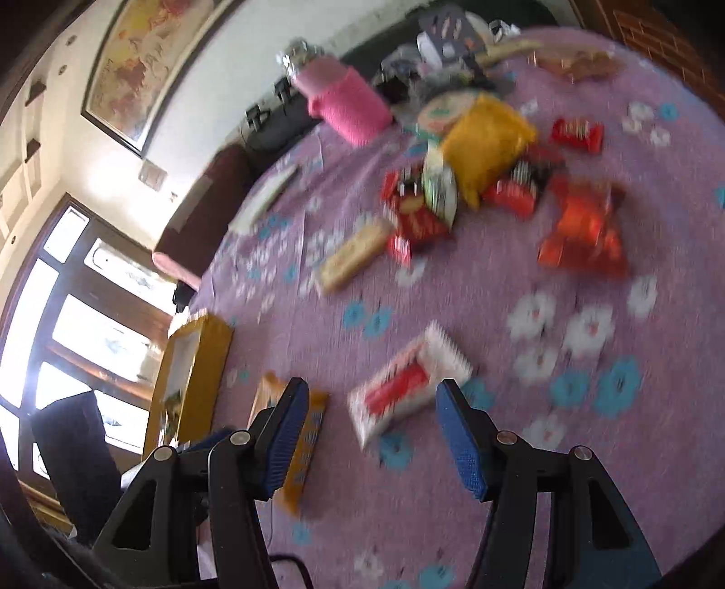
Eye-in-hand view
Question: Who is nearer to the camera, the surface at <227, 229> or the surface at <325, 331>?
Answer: the surface at <325, 331>

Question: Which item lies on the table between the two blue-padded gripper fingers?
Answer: A white packet with a red marking lies on the table between the gripper fingers.

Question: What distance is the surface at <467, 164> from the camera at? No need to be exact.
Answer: 16cm

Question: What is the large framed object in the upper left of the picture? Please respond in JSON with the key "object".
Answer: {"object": "framed picture on the wall"}

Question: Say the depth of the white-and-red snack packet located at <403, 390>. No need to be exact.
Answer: 14cm

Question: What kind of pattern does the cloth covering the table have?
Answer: The purple tablecloth has a floral pattern with white and blue flowers.

